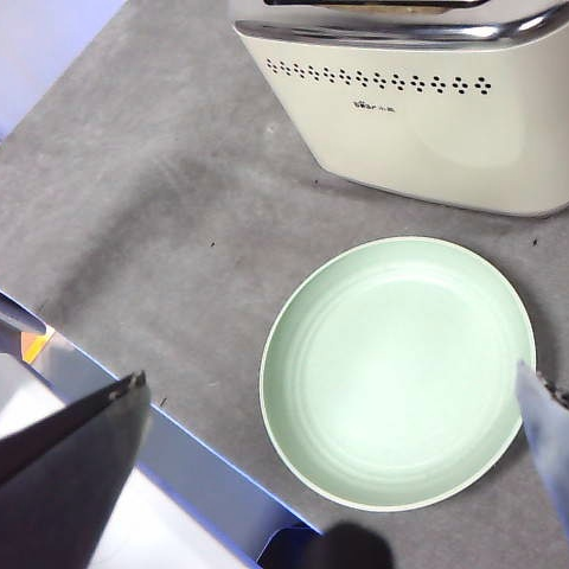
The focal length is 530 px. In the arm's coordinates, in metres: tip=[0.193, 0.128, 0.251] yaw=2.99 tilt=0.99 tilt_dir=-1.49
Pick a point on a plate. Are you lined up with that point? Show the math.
Plate: at (400, 369)
Spot straight below the gripper: (469, 535)
Error right in the picture ≈ -0.034 m
Error up in the picture ≈ 0.110 m
Picture right, in the arm's axes = (cos(yaw), sin(yaw)) = (cos(2.99), sin(2.99)) = (-0.989, 0.151)
Picture up, in the arm's axes = (-sin(yaw), cos(yaw)) = (-0.151, -0.989)
Move = error right × picture right + error up × picture up = -0.034 × (-0.989, 0.151) + 0.110 × (-0.151, -0.989) = (0.017, -0.114) m
Goal = tip + move = (0.193, 0.128) + (0.017, -0.114) = (0.210, 0.014) m
Length of the move = √(0.017² + (-0.114)²) = 0.115 m
Lined up (within 0.02 m)? 0.115 ≥ 0.02, so no
